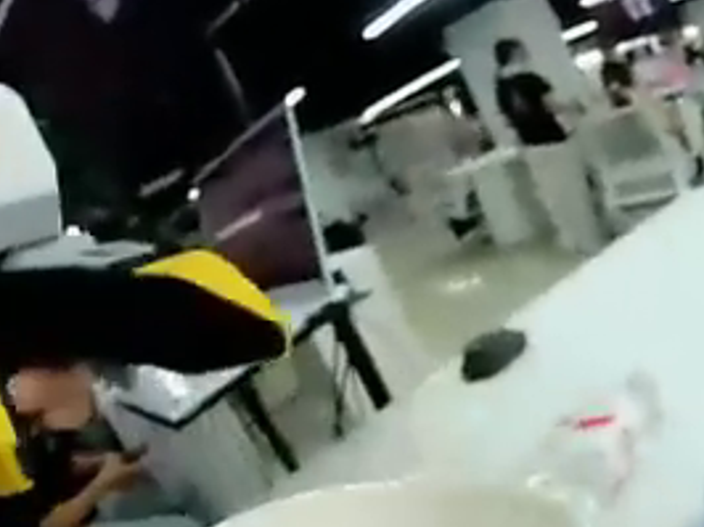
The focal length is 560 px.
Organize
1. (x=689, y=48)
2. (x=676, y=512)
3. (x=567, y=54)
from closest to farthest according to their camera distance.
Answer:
(x=676, y=512), (x=689, y=48), (x=567, y=54)

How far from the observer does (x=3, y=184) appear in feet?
0.54

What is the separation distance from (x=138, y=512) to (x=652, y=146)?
104.06 inches

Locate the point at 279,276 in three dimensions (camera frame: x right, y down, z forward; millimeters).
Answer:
(-97, 16, 748)

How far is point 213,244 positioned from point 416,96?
4.51 metres

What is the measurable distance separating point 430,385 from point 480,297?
2.76 metres

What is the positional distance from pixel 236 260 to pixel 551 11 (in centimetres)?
471.1

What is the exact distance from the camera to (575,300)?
73.3 cm

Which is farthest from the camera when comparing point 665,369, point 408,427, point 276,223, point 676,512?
point 276,223

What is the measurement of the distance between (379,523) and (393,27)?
541.5cm

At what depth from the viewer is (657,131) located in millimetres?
2407

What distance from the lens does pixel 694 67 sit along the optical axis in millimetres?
2826

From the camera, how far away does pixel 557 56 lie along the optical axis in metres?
4.57

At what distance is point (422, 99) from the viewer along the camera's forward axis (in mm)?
5065

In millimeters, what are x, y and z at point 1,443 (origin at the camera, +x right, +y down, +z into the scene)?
(-56, 25, 73)

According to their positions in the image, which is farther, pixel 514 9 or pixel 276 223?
pixel 514 9

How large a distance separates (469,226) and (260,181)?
395.5cm

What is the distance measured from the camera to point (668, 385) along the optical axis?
1.440 ft

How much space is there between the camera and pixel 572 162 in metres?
3.27

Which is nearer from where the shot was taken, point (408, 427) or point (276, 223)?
point (408, 427)

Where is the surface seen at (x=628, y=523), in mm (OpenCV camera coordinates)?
(183, 163, 307)

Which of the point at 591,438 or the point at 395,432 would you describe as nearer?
the point at 591,438

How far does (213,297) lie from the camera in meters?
0.13
